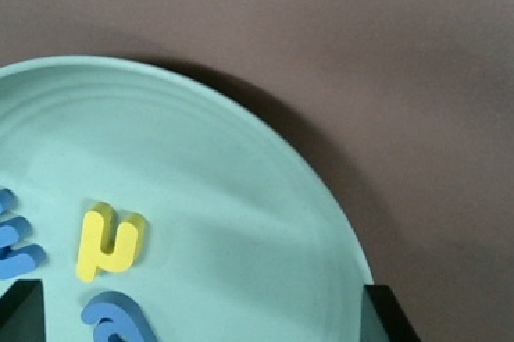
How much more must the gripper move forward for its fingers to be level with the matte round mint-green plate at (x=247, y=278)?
about 4.7 centimeters
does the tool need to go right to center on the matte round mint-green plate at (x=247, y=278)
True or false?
true
